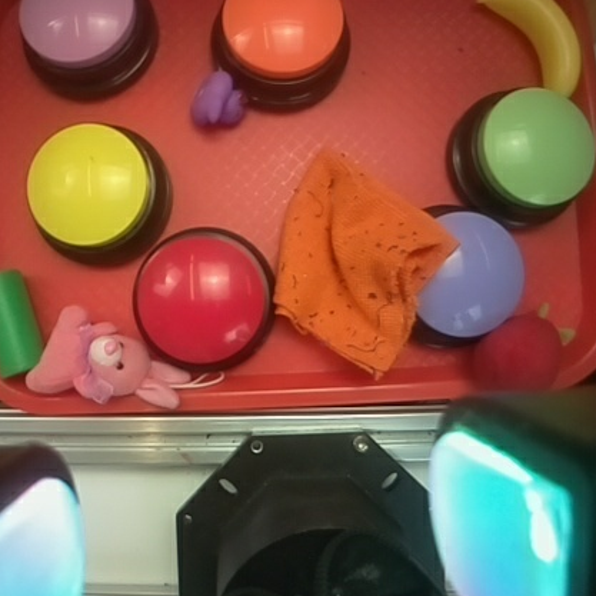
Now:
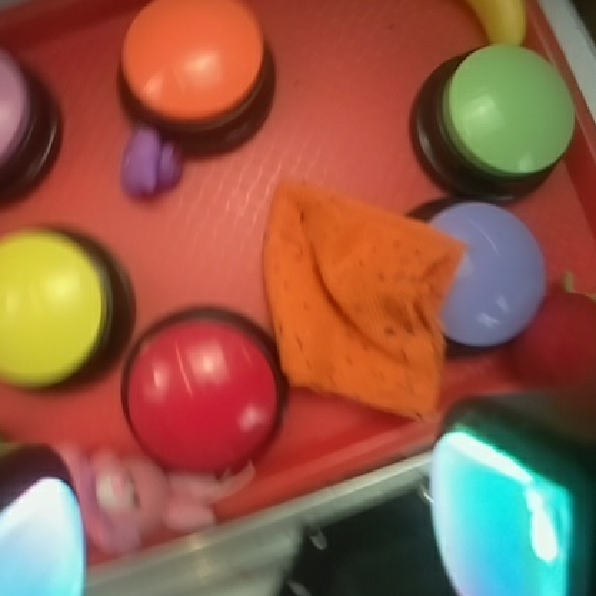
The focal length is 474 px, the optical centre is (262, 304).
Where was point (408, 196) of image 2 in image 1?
[428, 196]
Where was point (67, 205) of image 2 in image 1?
[140, 115]
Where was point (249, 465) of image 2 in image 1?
[221, 376]
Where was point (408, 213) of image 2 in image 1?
[422, 208]
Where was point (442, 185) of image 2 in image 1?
[461, 196]
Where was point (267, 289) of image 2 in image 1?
[283, 233]
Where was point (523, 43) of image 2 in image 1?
[571, 96]
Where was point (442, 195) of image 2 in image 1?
[458, 204]
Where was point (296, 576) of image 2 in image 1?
[227, 472]
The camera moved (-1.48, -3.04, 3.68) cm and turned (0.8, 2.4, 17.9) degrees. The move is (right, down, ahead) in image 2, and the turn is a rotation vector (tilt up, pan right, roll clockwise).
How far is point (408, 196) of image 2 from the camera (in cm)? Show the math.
Match in image 1: (428, 196)
Lens distortion: small
Without the rotation = (428, 196) rotated by (-0.8, -2.4, -17.9) degrees = (366, 162)
Shift in x = 366 - 408 = -42 px
Pixels from centre = 366 - 262 = 104 px
Depth = (focal length * move right - pixels from centre * move ahead) / shift = (474 * (-1.48) - 104 * 3.68) / (-42) = (-701.52 - 382.72) / (-42) = -1084.24 / (-42) = 25.8 cm
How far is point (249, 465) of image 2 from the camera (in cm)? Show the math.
Match in image 1: (221, 376)
Lens distortion: small
Without the rotation = (221, 376) rotated by (-0.8, -2.4, -17.9) degrees = (226, 395)
Shift in y = 395 - 465 = -70 px
Pixels from centre = 395 - 304 = 91 px
Depth = (focal length * move down - pixels from centre * move ahead) / shift = (474 * (-3.04) - 91 * 3.68) / (-70) = (-1440.96 - 334.88) / (-70) = -1775.84 / (-70) = 25.4 cm
